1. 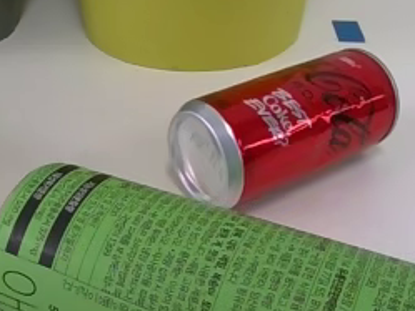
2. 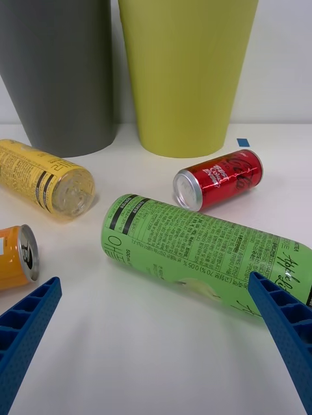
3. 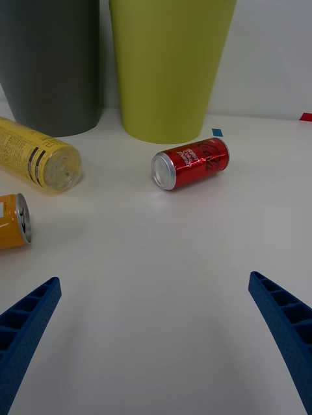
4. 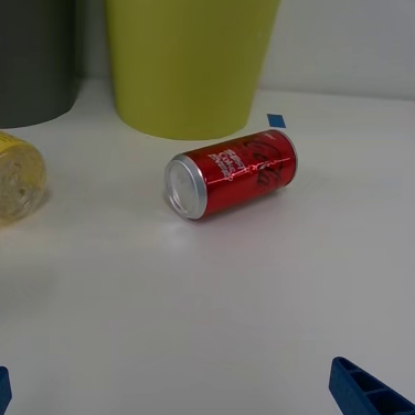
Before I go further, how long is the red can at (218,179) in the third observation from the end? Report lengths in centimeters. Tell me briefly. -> around 11.6 cm
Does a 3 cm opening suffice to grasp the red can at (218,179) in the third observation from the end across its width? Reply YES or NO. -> NO
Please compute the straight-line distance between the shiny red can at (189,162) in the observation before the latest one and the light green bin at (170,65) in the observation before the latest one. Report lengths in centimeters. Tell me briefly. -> Best guess: 15.6 cm.
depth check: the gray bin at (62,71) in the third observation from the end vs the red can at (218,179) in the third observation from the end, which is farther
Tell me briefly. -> The more distant is the gray bin.
